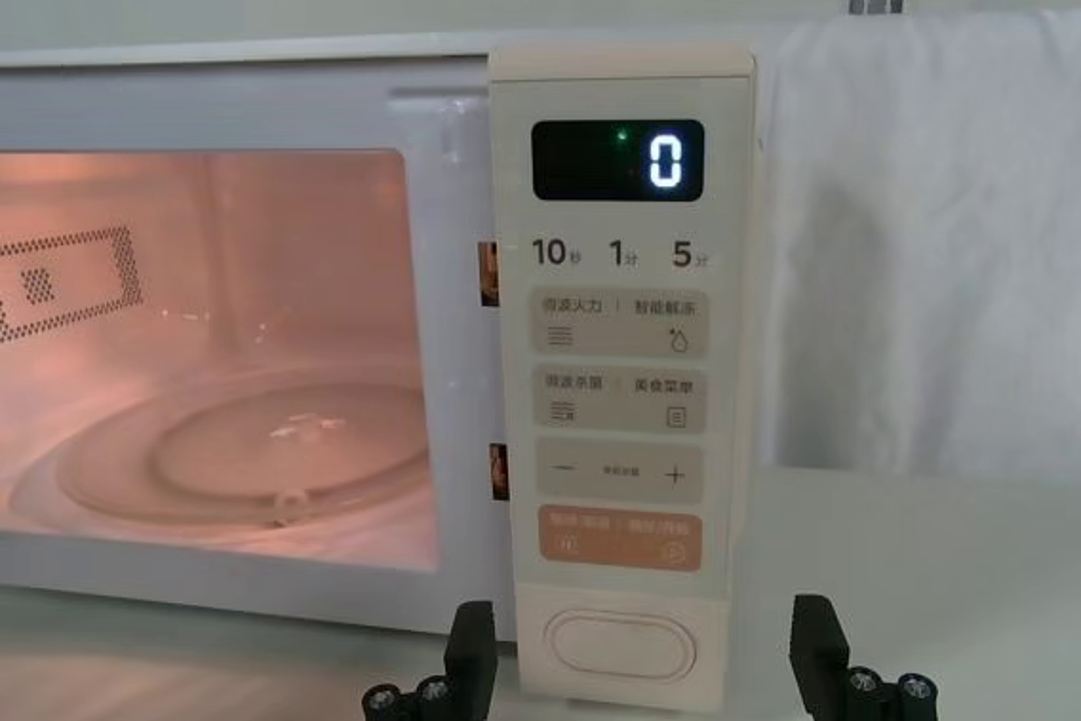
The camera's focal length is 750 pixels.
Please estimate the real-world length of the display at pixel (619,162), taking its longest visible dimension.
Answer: 52 mm.
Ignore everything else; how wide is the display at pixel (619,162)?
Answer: Something like 23 mm.
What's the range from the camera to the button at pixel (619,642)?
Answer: It's about 283 mm away.
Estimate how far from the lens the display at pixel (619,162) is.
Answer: About 227 mm.
